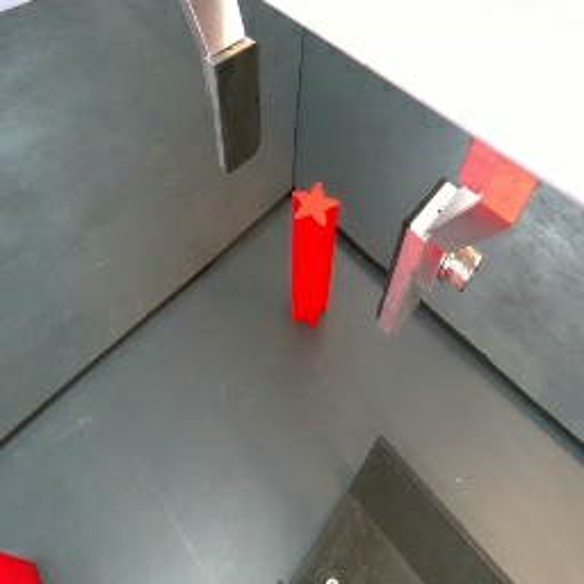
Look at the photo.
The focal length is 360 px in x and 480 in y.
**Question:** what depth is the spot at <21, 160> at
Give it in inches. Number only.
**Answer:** 11.0

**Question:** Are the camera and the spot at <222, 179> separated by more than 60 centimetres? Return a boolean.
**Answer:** false

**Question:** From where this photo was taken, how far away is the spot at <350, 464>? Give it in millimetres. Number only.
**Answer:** 279

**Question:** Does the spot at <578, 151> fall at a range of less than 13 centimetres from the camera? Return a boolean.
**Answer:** true

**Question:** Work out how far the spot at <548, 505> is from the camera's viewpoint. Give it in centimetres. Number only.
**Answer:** 26.5

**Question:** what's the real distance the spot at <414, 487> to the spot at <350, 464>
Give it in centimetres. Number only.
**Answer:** 5.5

